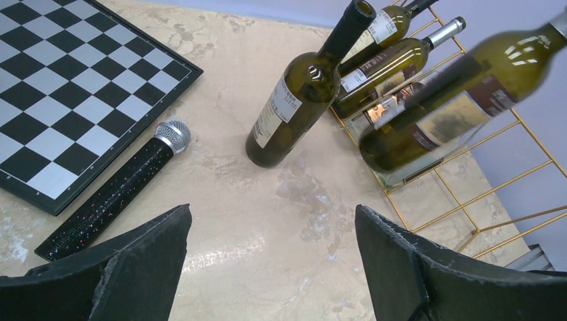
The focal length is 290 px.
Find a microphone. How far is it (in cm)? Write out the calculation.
Location: (91, 219)
Opposite edges: (105, 183), (127, 205)
Apparent size = sqrt((127 - 105)^2 + (205 - 183)^2) = 31 px
True size: about 3.7 cm
Depth = focal length * true size / apparent size = 290 * 3.7 / 31 = 34.6 cm
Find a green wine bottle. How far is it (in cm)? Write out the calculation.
Location: (394, 65)
Opposite edges: (333, 107), (463, 20)
Apparent size = sqrt((463 - 333)^2 + (107 - 20)^2) = 156 px
True size: about 29.4 cm
Depth = focal length * true size / apparent size = 290 * 29.4 / 156 = 54.7 cm
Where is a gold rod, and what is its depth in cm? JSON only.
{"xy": [445, 214], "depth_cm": 59.0}
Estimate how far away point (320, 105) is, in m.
0.363
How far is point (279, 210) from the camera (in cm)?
47.1
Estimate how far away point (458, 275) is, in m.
0.069
